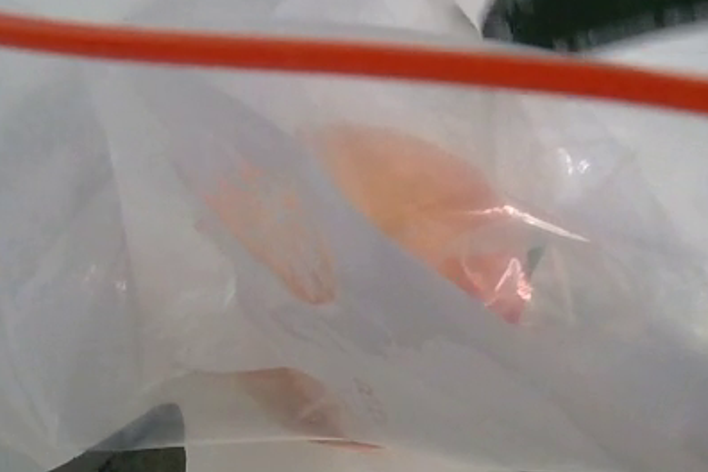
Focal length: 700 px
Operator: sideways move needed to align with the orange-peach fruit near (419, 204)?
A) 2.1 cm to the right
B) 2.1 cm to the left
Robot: A
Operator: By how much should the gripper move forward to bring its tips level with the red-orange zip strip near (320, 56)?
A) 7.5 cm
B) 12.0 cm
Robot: B
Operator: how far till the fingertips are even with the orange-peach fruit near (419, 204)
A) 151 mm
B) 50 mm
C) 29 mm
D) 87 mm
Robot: D
